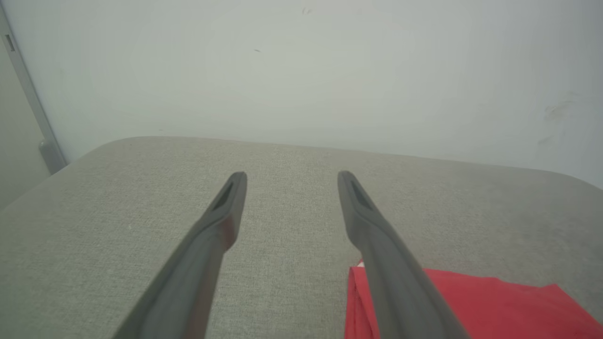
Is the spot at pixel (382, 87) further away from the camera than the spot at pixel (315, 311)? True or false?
True.

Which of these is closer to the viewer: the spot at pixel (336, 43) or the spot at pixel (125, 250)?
The spot at pixel (125, 250).

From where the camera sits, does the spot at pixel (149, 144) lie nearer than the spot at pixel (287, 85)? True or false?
True.

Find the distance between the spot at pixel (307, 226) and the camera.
27.8 cm.

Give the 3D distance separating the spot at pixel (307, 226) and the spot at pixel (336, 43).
44.9 cm.

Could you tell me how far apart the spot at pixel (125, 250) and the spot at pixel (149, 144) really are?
27.2 cm.

